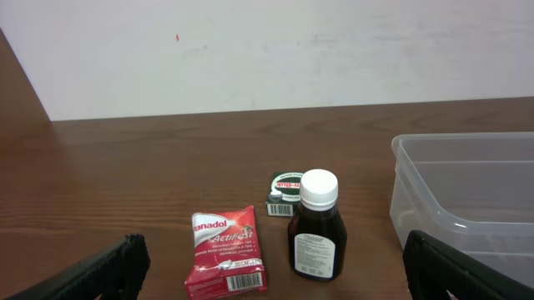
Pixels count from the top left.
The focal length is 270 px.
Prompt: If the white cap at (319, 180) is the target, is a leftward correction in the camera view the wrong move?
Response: yes

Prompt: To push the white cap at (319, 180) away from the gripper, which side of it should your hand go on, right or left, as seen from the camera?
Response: left

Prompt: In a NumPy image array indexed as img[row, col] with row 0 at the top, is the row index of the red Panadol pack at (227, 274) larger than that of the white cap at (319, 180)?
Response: yes

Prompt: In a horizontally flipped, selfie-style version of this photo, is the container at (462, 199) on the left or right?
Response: left

